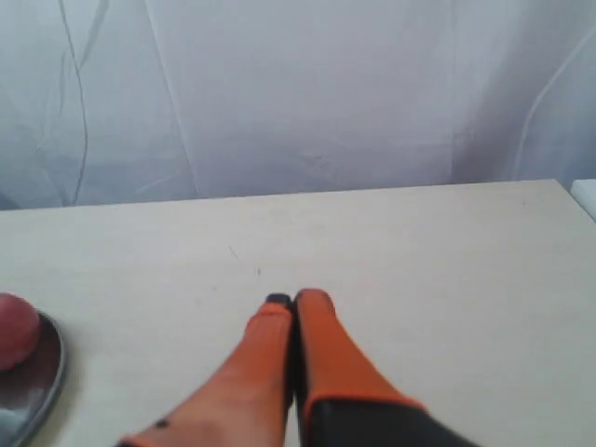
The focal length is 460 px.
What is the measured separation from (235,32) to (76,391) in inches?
21.16

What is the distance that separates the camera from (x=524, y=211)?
25.46 inches

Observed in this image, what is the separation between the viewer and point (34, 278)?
0.60 metres

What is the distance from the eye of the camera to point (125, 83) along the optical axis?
2.569ft

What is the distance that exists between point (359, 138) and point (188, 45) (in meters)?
0.32

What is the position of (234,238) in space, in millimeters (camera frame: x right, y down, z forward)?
(-88, 49, 644)

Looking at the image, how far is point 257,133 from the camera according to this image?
2.678 feet

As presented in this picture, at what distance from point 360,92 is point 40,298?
0.55 metres

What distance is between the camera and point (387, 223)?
0.65 meters

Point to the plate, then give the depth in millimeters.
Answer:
(41, 372), 471 millimeters

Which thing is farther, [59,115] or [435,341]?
[59,115]

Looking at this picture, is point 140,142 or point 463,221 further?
point 140,142

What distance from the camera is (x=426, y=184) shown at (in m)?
0.84

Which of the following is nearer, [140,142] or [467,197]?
[467,197]

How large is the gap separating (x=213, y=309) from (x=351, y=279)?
168 millimetres

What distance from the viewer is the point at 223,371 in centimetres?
8.0

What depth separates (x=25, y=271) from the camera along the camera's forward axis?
0.62 metres

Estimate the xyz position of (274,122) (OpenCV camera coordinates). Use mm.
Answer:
(-39, -142, 801)
